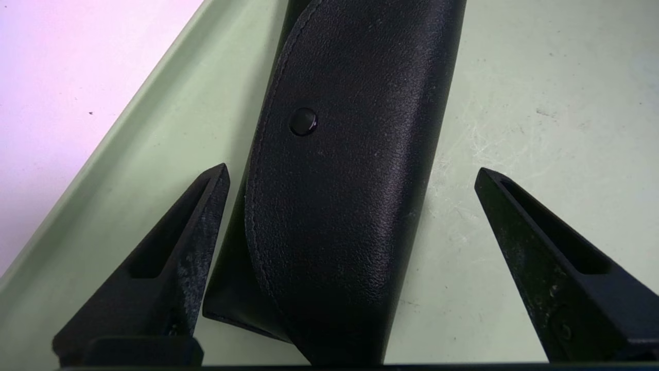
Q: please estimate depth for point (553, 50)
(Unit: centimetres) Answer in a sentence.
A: The range from the camera to point (553, 50) is 16.3 cm.
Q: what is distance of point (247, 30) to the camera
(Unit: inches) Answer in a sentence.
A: Point (247, 30) appears at a camera distance of 5.9 in.
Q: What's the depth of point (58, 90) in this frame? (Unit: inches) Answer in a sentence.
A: The distance between the lens and point (58, 90) is 5.7 in.
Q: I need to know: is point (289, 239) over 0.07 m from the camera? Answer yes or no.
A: Yes
